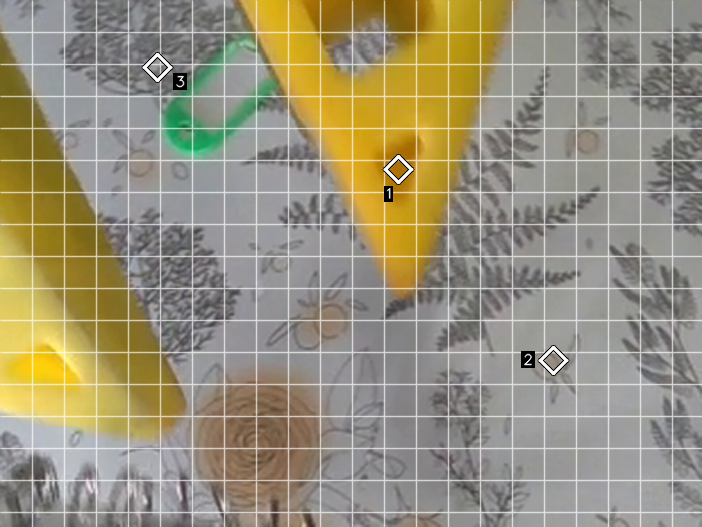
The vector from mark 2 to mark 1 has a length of 0.199m.
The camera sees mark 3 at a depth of 0.299m.
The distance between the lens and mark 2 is 0.269m.
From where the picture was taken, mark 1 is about 0.083m away.
